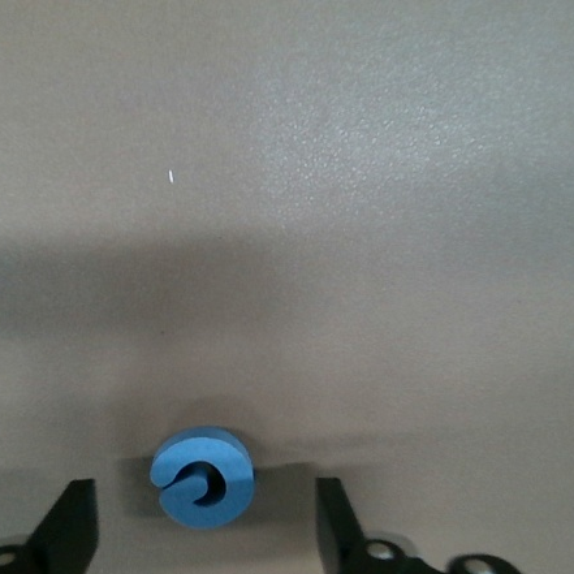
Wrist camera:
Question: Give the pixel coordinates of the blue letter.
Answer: (201,479)

